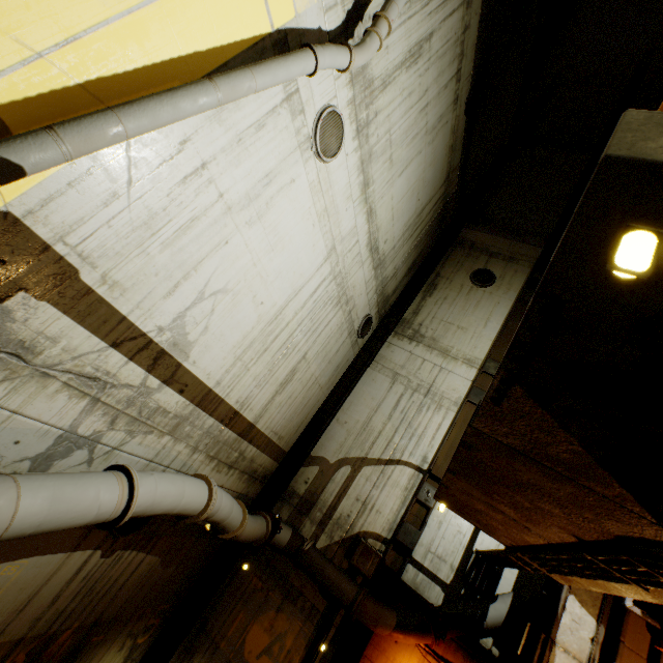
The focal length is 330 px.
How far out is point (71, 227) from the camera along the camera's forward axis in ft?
10.4

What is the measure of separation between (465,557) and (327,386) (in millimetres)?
5197

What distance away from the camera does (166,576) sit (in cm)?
686

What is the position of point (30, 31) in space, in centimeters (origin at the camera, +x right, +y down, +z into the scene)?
(-225, -224, 248)

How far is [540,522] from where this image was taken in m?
3.18

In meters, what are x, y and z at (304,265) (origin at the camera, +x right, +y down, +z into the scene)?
(-0.53, -1.27, 6.42)

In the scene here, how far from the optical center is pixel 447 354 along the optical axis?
10250mm

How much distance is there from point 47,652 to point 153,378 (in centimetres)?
464

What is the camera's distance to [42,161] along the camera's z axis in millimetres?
2439

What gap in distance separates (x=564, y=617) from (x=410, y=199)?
29.7 feet

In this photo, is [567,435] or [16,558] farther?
[16,558]

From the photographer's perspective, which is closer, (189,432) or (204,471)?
(189,432)

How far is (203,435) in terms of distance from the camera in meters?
6.02

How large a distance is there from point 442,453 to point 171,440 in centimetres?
659

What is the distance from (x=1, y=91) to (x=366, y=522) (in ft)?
30.5

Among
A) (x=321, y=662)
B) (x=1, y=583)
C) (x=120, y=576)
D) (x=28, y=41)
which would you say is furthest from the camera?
(x=321, y=662)

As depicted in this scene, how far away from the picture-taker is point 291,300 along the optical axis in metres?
6.55

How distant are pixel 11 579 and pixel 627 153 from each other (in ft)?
22.0

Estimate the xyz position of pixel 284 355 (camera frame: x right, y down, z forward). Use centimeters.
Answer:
(-102, 52, 714)

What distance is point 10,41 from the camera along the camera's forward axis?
2.42m

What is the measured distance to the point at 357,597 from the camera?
677 cm

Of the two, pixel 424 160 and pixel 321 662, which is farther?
pixel 424 160

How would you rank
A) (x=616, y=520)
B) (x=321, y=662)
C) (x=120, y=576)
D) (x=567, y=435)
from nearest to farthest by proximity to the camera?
(x=567, y=435) < (x=616, y=520) < (x=120, y=576) < (x=321, y=662)
